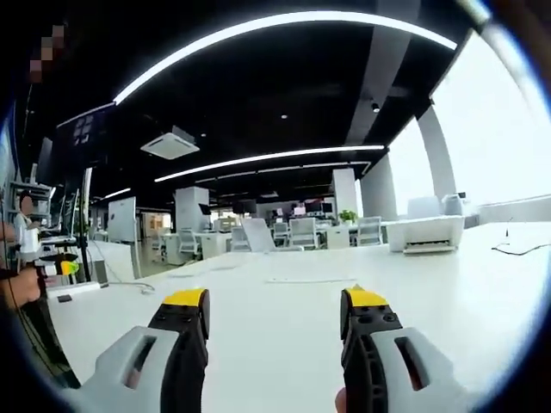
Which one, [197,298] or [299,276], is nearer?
[197,298]

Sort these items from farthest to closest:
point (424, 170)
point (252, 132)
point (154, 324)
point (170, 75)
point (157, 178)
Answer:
1. point (157, 178)
2. point (252, 132)
3. point (424, 170)
4. point (170, 75)
5. point (154, 324)

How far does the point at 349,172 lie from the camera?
5444mm

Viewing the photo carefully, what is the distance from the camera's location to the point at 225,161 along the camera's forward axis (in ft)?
14.513

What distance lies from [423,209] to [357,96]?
2337 mm

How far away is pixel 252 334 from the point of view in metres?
0.256

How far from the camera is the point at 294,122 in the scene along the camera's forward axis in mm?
3175

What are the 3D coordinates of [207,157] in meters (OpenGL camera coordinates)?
(-1.748, 1.343, -4.361)

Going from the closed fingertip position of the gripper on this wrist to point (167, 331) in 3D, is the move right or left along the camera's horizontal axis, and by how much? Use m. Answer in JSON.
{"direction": "left", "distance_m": 0.061}

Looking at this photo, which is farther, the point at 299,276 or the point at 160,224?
the point at 160,224

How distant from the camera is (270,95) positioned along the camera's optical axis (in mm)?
2375

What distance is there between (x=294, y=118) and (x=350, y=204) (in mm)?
3411

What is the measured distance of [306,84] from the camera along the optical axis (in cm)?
212.3

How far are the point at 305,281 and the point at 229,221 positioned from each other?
4621mm

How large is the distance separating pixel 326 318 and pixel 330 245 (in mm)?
2930

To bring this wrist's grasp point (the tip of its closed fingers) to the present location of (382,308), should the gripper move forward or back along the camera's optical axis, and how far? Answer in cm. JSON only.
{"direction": "back", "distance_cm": 5.8}

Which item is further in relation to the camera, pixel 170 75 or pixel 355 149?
pixel 355 149

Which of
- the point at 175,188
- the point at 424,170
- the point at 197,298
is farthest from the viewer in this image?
the point at 175,188

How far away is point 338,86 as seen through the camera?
2.106 metres

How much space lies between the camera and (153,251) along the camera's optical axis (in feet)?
14.095

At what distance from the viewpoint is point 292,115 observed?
2.955 meters

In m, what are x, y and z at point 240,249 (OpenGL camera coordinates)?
(-0.713, -0.825, -3.650)

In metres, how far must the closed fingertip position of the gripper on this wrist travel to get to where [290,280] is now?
0.471

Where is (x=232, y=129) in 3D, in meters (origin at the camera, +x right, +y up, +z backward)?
(-0.846, 1.574, -3.250)

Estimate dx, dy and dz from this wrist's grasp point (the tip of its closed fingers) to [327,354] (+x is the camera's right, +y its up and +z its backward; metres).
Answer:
(0.062, -0.148, -0.056)

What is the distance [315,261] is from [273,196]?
4.773 m

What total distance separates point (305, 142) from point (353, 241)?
8.122 ft
